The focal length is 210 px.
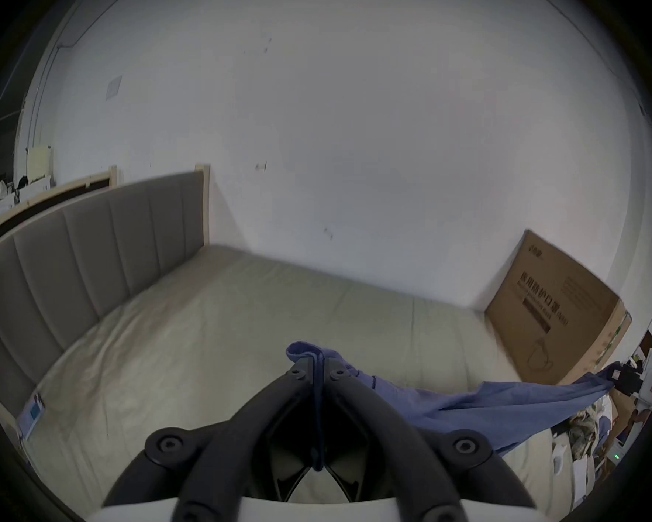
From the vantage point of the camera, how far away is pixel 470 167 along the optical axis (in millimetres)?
650

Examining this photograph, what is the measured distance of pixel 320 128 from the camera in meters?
0.698

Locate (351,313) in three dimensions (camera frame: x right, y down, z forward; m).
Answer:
(0.088, 0.178, 0.698)

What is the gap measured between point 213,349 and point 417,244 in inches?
32.19

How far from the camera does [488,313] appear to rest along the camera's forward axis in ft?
2.845

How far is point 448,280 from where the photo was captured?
861 millimetres

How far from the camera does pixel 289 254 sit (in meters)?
0.940

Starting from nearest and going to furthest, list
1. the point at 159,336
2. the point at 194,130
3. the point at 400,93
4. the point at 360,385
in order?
the point at 360,385 < the point at 159,336 < the point at 400,93 < the point at 194,130

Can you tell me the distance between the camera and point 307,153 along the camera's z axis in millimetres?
747

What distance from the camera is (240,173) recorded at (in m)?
0.813

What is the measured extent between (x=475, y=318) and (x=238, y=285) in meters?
1.057

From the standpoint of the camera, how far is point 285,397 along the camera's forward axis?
0.070 m

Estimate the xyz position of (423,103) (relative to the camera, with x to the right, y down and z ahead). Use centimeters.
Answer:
(36.7, -59.5, 58.7)

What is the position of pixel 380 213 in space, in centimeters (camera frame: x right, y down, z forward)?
(21.5, -18.7, 80.0)

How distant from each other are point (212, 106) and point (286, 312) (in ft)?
3.123

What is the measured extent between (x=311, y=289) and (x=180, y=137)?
3.255 ft

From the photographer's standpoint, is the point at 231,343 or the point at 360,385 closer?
the point at 360,385

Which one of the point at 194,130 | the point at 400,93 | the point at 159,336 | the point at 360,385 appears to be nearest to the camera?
the point at 360,385

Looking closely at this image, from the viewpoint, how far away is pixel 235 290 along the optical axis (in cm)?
66.8

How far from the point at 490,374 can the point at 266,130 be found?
49.23 inches

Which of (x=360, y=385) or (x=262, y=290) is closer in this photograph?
(x=360, y=385)

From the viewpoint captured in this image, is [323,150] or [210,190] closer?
[323,150]

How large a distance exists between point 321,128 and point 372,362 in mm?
814
